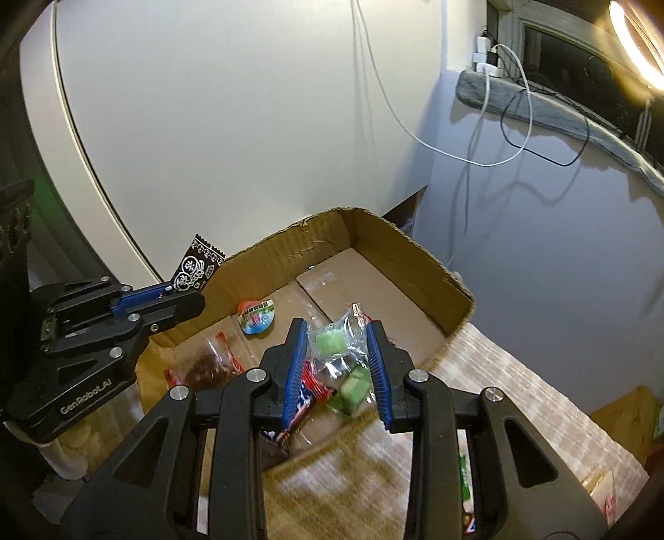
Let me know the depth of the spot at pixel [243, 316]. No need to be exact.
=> 9 inches
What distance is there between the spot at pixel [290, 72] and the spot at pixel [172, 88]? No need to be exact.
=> 5 inches
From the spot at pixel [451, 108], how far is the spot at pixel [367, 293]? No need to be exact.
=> 19 inches
